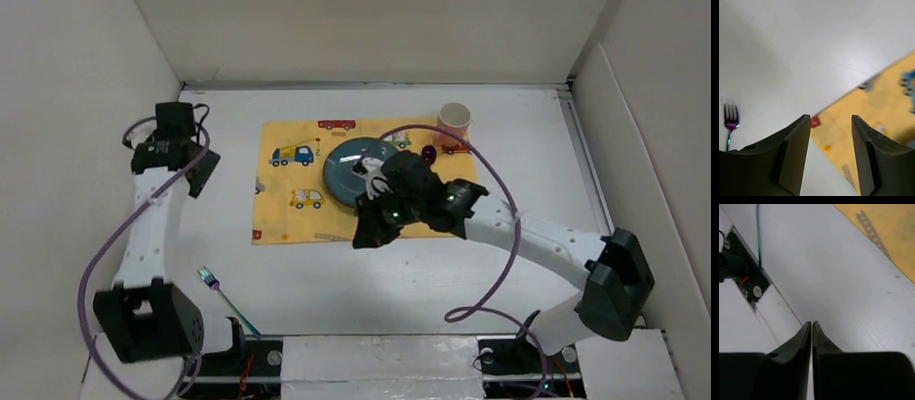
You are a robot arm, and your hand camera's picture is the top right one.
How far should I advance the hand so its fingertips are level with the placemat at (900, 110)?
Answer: approximately 12.8 cm
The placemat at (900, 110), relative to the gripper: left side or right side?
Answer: right
